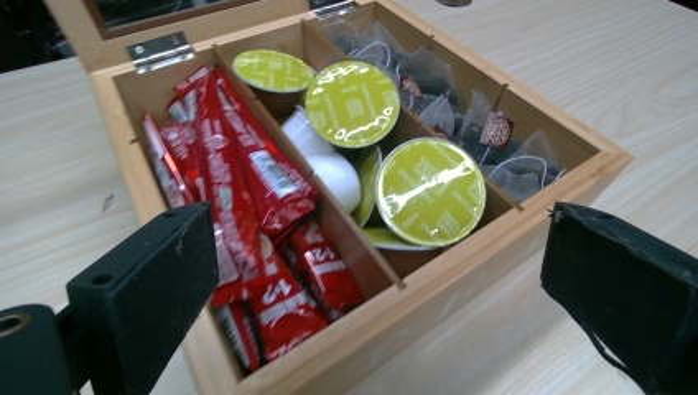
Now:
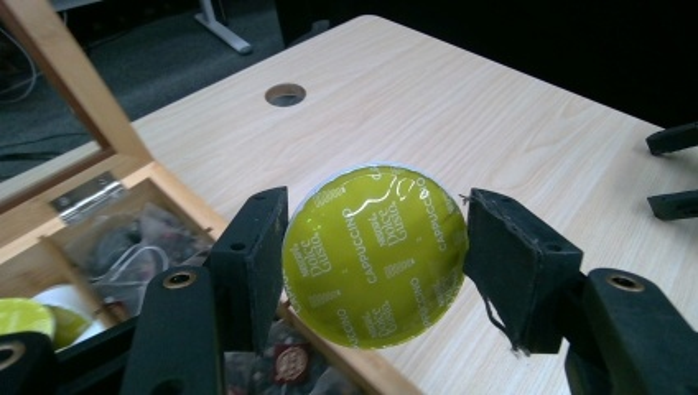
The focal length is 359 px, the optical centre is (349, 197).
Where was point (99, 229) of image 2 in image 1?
[336, 29]
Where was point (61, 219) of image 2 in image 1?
[314, 13]
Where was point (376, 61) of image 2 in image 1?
out of view
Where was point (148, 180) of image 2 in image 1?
[375, 2]
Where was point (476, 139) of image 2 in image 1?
[643, 58]
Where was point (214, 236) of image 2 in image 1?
[438, 39]
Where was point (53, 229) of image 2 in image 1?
[309, 17]
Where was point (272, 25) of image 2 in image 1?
out of view
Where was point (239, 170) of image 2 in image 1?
hidden
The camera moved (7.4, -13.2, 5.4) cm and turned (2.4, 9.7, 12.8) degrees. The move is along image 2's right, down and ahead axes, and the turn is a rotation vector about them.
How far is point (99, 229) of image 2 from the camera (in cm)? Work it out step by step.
Match in image 1: (336, 29)
Lens distortion: small
With the camera's turn undone = (336, 29) rotated by (-2.4, -9.7, -12.8) degrees = (239, 56)
Parallax in y = 56 - 229 = -173 px
Pixels from centre = 56 - 197 = -141 px
Depth = (focal length × move down - pixels from centre × move ahead) / parallax = (359 × (-13.2) - (-141) × 5.4) / (-173) = (-4738.8 - (-761.4)) / (-173) = -3977.4 / (-173) = 23.0 cm
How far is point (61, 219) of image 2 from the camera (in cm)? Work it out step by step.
Match in image 1: (314, 13)
Lens distortion: small
With the camera's turn undone = (314, 13) rotated by (-2.4, -9.7, -12.8) degrees = (213, 44)
Parallax in y = 44 - 219 = -175 px
Pixels from centre = 44 - 197 = -153 px
Depth = (focal length × move down - pixels from centre × move ahead) / parallax = (359 × (-13.2) - (-153) × 5.4) / (-175) = (-4738.8 - (-826.2)) / (-175) = -3912.6 / (-175) = 22.4 cm
